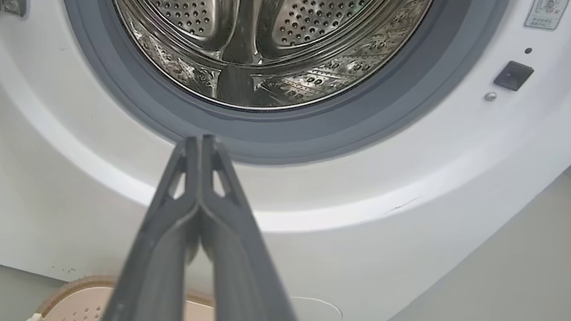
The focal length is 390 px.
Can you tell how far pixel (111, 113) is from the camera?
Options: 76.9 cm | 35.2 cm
35.2 cm
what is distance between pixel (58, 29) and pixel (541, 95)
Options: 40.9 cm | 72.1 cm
40.9 cm
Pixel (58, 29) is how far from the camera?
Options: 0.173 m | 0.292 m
0.292 m
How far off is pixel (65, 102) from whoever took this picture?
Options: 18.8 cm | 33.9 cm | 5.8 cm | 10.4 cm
33.9 cm
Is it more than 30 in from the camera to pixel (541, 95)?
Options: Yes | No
No
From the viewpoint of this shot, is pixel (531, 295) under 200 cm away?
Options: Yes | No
Yes
